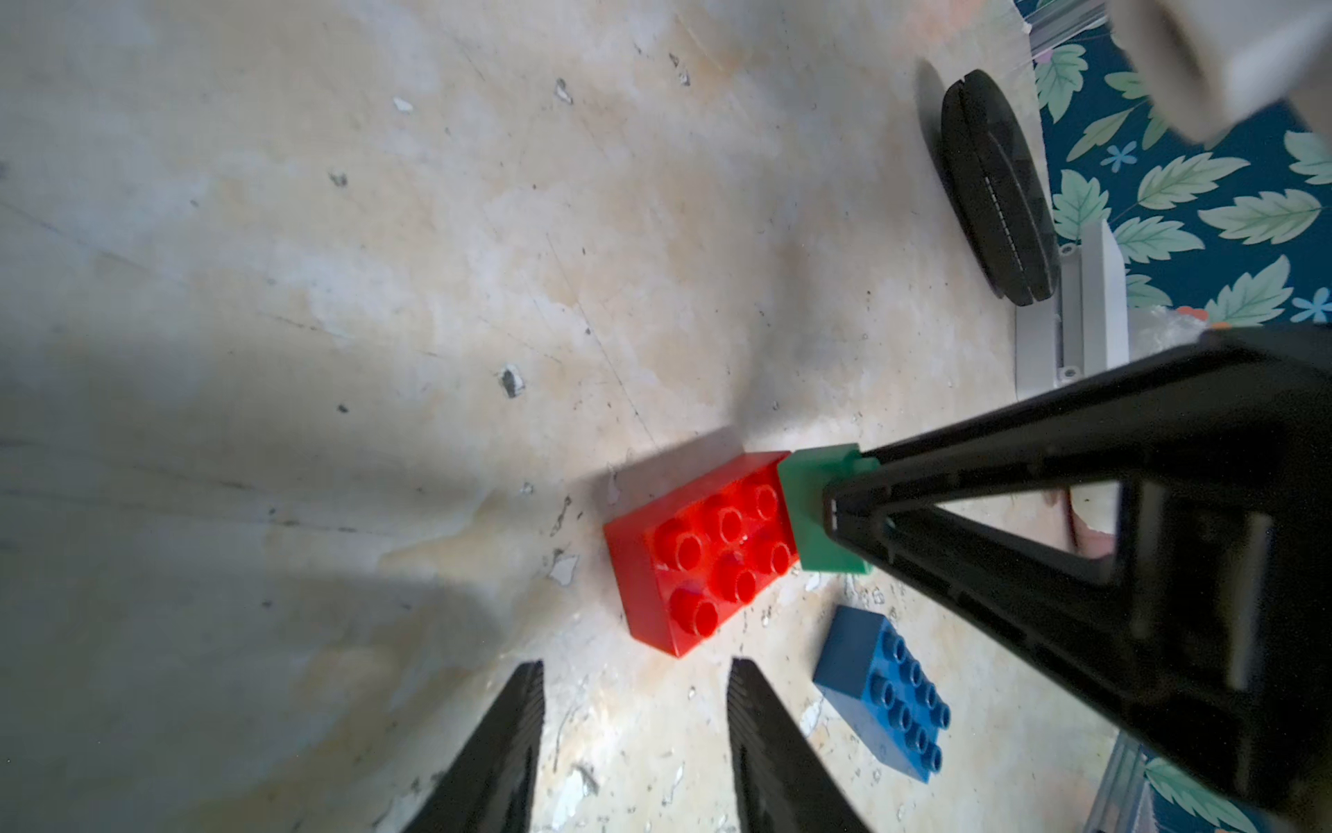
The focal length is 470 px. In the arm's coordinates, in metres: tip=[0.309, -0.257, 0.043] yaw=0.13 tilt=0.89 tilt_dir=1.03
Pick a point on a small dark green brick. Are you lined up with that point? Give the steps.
Small dark green brick: pixel (814, 505)
Spot straight below the gripper: (573, 650)
Gap right in the picture ≈ 0.056 m
Gap up in the picture ≈ 0.034 m
Picture right, in the arm's axes = (cos(yaw), sin(yaw)) = (cos(0.13), sin(0.13)) = (0.992, 0.130)
Picture up, in the arm's axes = (-sin(yaw), cos(yaw)) = (-0.130, 0.992)
Move = gap right × picture right + gap up × picture up = 0.056 × (0.992, 0.130) + 0.034 × (-0.130, 0.992) = (0.051, 0.041) m
Goal = tip + move = (0.309, -0.257) + (0.051, 0.041) = (0.360, -0.216) m
Distance to move = √(0.051² + 0.041²) = 0.065 m
Lined up (within 0.02 m)? 0.065 ≥ 0.02, so no
